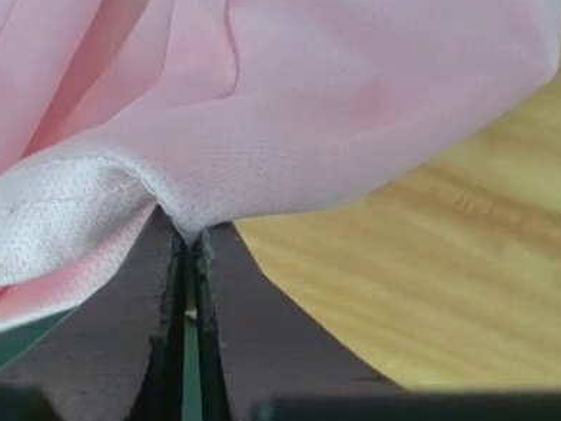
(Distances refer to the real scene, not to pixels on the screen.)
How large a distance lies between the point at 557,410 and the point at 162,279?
0.08 m

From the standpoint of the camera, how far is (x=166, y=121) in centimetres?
15.6

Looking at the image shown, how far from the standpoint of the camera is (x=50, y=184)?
0.16 metres

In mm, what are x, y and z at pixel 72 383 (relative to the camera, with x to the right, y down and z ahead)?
(-18, 15, 80)

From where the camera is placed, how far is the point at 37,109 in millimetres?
221

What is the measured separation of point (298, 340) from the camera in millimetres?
92

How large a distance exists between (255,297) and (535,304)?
14.6 centimetres

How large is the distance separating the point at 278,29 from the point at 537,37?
0.06m

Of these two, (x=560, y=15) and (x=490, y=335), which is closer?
(x=560, y=15)

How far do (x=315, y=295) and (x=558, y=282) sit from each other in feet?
0.20

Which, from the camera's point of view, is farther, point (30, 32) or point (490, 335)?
point (490, 335)

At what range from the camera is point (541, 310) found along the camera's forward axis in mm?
235

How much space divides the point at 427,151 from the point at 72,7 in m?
0.09

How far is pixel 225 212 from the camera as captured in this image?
0.14 m

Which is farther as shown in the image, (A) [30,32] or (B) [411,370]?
(B) [411,370]

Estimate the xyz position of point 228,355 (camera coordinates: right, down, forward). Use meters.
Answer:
(-0.005, 0.013, 0.087)

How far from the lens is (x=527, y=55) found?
206 mm

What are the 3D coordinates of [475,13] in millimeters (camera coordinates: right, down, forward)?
(43, -44, 207)

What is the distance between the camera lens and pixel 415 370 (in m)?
0.25

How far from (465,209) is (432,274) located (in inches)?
0.78

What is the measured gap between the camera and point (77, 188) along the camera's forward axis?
0.513ft
